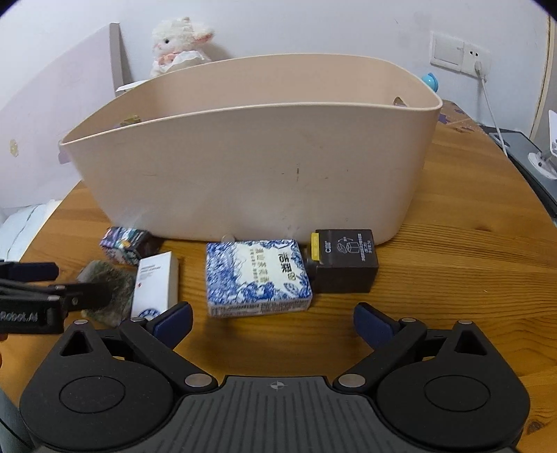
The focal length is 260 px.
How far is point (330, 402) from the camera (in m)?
0.05
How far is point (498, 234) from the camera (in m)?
0.19
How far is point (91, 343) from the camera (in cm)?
6.2
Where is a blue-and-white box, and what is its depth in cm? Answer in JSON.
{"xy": [257, 275], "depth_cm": 15.9}
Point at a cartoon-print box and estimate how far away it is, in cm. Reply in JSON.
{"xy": [125, 242], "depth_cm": 19.6}
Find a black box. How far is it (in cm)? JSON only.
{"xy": [343, 261], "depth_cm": 15.5}
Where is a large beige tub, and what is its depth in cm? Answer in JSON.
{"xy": [251, 160], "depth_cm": 13.7}
